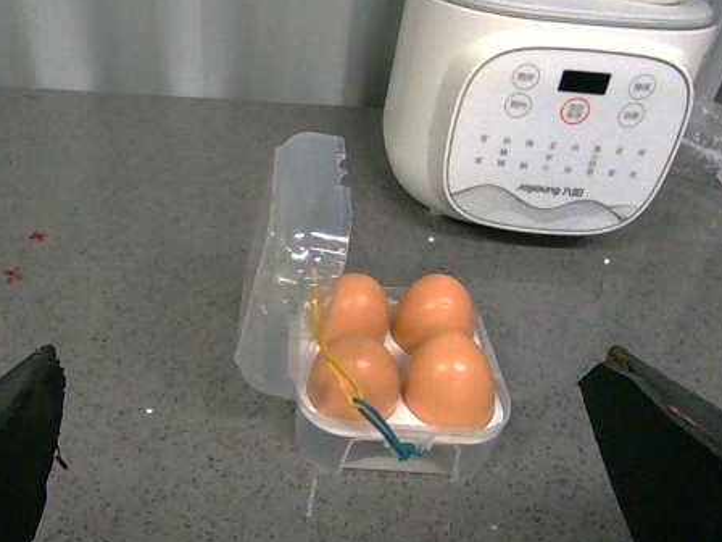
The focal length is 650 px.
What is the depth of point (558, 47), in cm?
39.5
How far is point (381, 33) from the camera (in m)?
0.68
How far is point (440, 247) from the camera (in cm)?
48.0
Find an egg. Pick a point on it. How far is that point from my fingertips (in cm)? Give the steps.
Where the fingertips would meet: pixel (323, 370), depth ~ 10.2 cm
Egg: pixel (452, 387), depth ~ 28.3 cm
Forward = object depth - fingertip depth = 28.3 - 10.2 = 18.1 cm
Right of the fingertips ~ 7.3 cm
Down from the fingertips ~ 4.6 cm
Straight-line distance = sqrt(forward**2 + right**2 + down**2) = sqrt(18.1**2 + 7.3**2 + 4.6**2) = 20.1 cm
